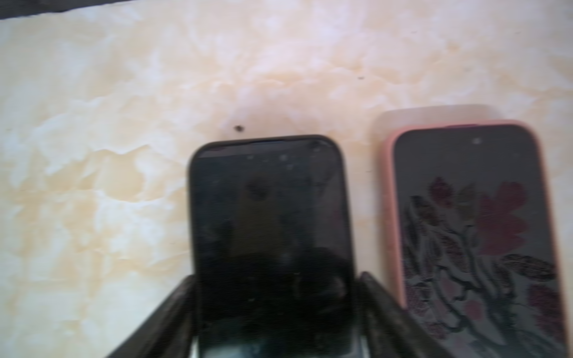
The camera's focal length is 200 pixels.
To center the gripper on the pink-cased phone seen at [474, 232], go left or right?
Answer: Right.
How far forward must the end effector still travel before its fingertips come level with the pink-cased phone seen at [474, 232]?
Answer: ~1.0 centimeters.
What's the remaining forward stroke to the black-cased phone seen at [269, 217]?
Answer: ~1.4 centimeters.
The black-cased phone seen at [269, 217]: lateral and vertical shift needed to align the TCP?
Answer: 0.3 centimeters to the left, then 2.6 centimeters up.
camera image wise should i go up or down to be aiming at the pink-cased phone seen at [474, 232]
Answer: Up.
